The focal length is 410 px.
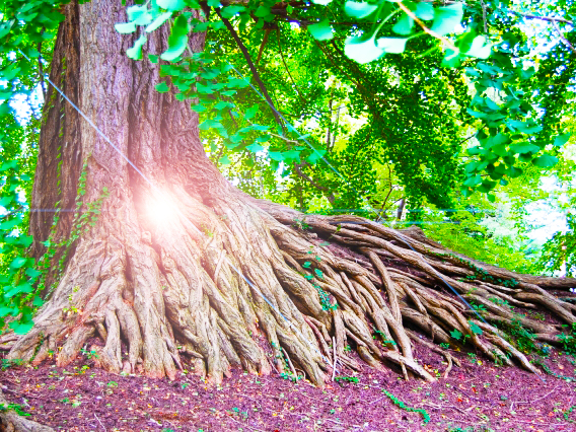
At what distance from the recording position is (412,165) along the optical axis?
734 centimetres

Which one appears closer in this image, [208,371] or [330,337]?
[208,371]

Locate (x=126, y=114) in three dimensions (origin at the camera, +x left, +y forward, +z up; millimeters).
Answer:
(1920, 4893, 1210)

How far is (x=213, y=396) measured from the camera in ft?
11.9

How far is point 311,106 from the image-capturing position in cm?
957

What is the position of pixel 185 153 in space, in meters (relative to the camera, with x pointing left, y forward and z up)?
(1.36, 5.45, 0.82)

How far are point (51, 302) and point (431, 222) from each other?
8.16 m

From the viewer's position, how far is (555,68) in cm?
700

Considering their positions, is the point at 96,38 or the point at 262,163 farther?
the point at 262,163

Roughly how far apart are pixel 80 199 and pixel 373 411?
373cm

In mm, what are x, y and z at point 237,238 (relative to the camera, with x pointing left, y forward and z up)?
(632, 5200, -288)

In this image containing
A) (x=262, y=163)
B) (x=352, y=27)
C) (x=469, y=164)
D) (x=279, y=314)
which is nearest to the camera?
(x=469, y=164)

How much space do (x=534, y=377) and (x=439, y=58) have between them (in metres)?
5.46

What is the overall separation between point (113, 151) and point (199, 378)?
265cm

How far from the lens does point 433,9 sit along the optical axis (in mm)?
1161

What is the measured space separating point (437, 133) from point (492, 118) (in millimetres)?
5903

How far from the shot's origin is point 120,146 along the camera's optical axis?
4713 mm

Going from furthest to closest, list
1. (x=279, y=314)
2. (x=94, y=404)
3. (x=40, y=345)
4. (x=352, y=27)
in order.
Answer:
(x=352, y=27)
(x=279, y=314)
(x=40, y=345)
(x=94, y=404)

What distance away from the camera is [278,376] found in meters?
4.24

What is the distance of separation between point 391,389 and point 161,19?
4315mm

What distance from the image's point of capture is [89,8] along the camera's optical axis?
4.90 m

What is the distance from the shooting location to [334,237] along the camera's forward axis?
21.9ft

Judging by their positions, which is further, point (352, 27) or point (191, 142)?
point (352, 27)
